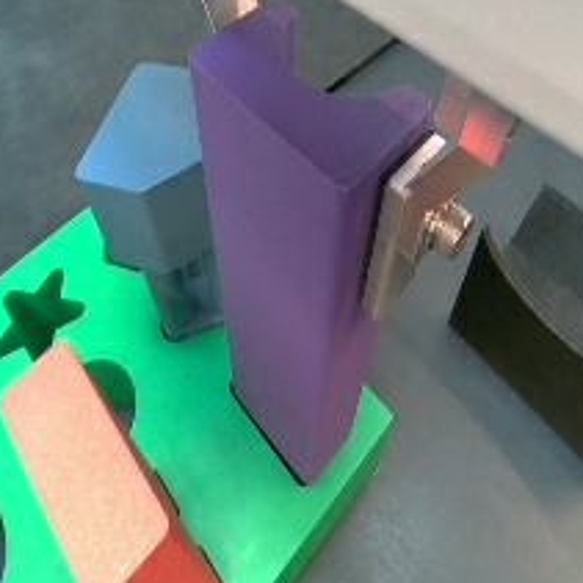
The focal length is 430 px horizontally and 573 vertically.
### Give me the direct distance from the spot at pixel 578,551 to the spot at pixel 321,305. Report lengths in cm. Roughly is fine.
22

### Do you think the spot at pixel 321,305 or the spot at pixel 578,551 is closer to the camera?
spot at pixel 321,305

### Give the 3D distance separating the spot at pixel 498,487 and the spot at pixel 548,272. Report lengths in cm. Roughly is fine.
13

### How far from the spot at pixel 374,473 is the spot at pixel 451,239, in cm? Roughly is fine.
19

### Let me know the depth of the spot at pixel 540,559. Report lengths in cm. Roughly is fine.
24

